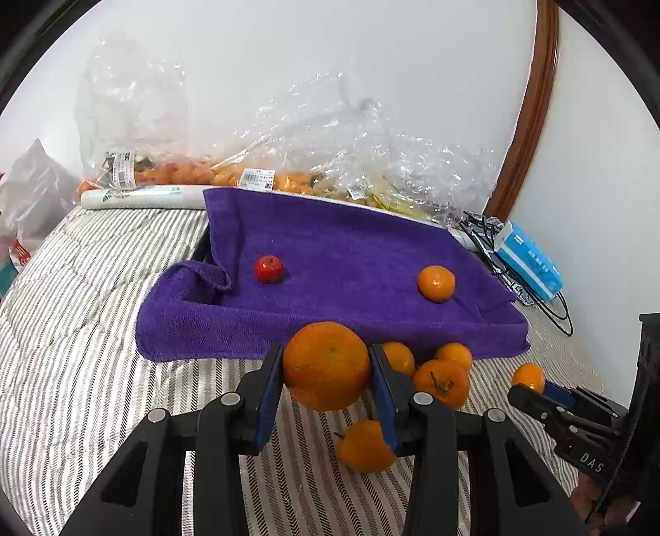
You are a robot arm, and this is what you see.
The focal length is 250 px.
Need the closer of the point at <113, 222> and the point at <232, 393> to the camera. the point at <232, 393>
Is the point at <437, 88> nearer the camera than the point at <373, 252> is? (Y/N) N
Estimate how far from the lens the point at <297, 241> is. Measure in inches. 11.1 inches
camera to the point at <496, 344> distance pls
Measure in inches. 8.2 inches
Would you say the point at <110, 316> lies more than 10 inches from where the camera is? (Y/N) N
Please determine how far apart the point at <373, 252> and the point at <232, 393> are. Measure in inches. 10.3 inches
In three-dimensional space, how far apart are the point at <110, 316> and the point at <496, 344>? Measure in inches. 13.8 inches
